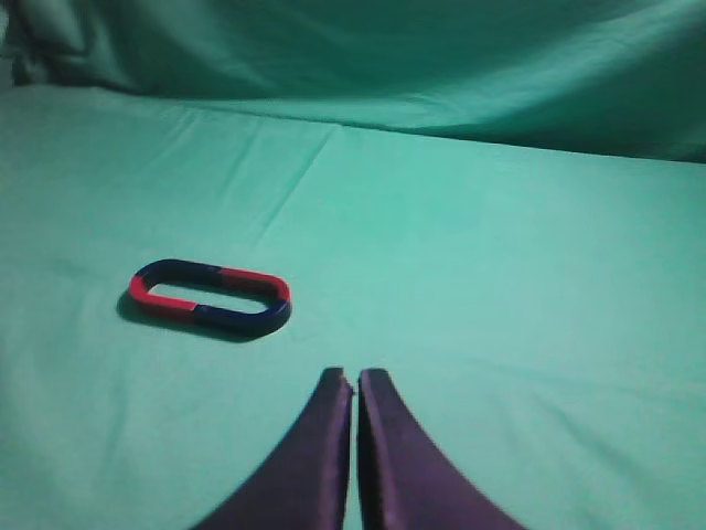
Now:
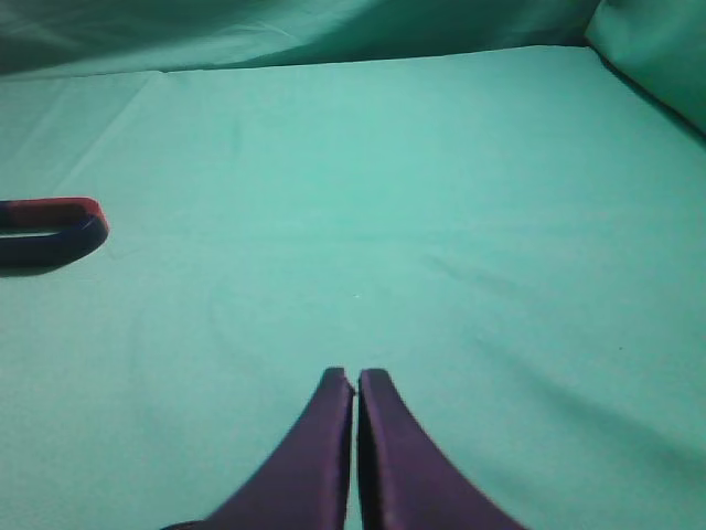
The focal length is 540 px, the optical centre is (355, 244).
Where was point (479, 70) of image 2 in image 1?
[645, 185]
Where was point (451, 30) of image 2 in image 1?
[626, 132]
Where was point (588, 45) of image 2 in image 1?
out of view
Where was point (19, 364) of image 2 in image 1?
[224, 428]
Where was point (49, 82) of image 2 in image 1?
[246, 119]
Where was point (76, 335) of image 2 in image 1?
[265, 411]
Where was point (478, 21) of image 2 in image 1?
[656, 129]
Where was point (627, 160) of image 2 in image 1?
out of view
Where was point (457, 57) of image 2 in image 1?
[625, 162]
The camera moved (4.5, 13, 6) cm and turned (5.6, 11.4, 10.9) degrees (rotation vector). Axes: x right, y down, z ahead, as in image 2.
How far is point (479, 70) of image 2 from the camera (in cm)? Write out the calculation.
Same point in image 1: (645, 185)
Lens distortion: small
Without the rotation = (645, 185) rotated by (-5.6, -11.4, -10.9) degrees = (507, 201)
Shift in y = 201 − 70 = 131 px
Pixels from centre = 201 − 244 = -43 px
Depth = (focal length × move down − pixels from centre × move ahead) ÷ shift = (540 × 13 − (-43) × 6) ÷ 131 = (7020 − (-258)) ÷ 131 = 7278 ÷ 131 = 55.6 cm
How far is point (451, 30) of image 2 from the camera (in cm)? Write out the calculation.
Same point in image 1: (626, 132)
Lens distortion: small
Without the rotation = (626, 132) rotated by (-5.6, -11.4, -10.9) degrees = (481, 157)
Shift in y = 157 − 30 = 127 px
Pixels from centre = 157 − 244 = -87 px
Depth = (focal length × move down − pixels from centre × move ahead) ÷ shift = (540 × 13 − (-87) × 6) ÷ 127 = (7020 − (-522)) ÷ 127 = 7542 ÷ 127 = 59.4 cm
